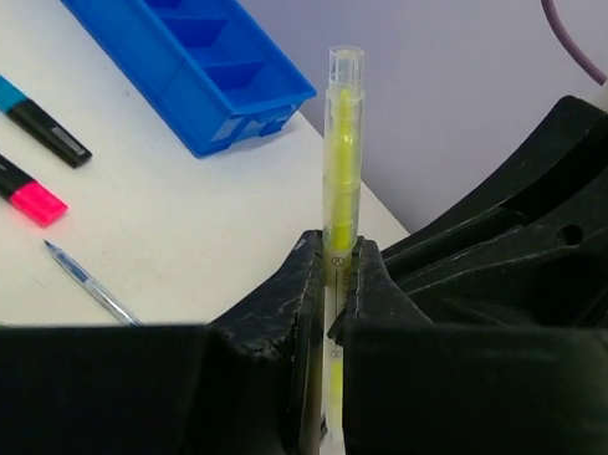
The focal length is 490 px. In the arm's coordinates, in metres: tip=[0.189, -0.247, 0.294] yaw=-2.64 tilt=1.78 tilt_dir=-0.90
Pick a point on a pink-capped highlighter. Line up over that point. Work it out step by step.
Pink-capped highlighter: pixel (27, 195)
Where the gripper would land: below the picture
Gap right in the picture ≈ -0.120 m
Gap up in the picture ≈ 0.197 m
Picture right, in the arm's axes = (cos(yaw), sin(yaw)) = (cos(-2.64), sin(-2.64)) = (-0.877, -0.481)
Picture up, in the arm's axes = (-sin(yaw), cos(yaw)) = (0.481, -0.877)
Move = gap right × picture right + gap up × picture up = -0.120 × (-0.877, -0.481) + 0.197 × (0.481, -0.877) = (0.200, -0.115) m
Goal = tip + move = (0.189, -0.247) + (0.200, -0.115) = (0.389, -0.362) m
Length of the move = √(0.200² + (-0.115)²) = 0.231 m
Lined up already (within 0.02 m)? 0.231 ≥ 0.02, so no
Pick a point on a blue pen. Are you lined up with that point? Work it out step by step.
Blue pen: pixel (88, 282)
Where the gripper would land: below the picture
Gap right in the picture ≈ -0.046 m
Gap up in the picture ≈ 0.159 m
Picture right, in the arm's axes = (cos(yaw), sin(yaw)) = (cos(-2.64), sin(-2.64)) = (-0.877, -0.481)
Picture up, in the arm's axes = (-sin(yaw), cos(yaw)) = (0.481, -0.877)
Move = gap right × picture right + gap up × picture up = -0.046 × (-0.877, -0.481) + 0.159 × (0.481, -0.877) = (0.117, -0.117) m
Goal = tip + move = (0.189, -0.247) + (0.117, -0.117) = (0.306, -0.364) m
Length of the move = √(0.117² + (-0.117)²) = 0.165 m
Lined up (within 0.02 m)? 0.165 ≥ 0.02, so no
